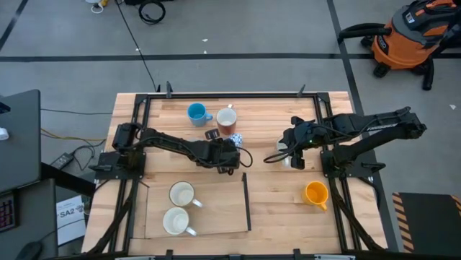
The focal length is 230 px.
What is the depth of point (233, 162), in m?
0.785
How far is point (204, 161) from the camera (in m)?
0.749
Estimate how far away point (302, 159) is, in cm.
76.8
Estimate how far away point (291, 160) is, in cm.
76.3
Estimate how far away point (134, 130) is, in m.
0.710
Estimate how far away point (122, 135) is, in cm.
68.2
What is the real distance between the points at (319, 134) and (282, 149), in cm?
20.0
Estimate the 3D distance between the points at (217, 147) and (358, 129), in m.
0.440
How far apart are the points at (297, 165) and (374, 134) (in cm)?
31.5
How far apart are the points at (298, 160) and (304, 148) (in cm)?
4.6
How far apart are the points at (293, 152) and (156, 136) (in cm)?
45.2
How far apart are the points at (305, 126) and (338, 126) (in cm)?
9.1
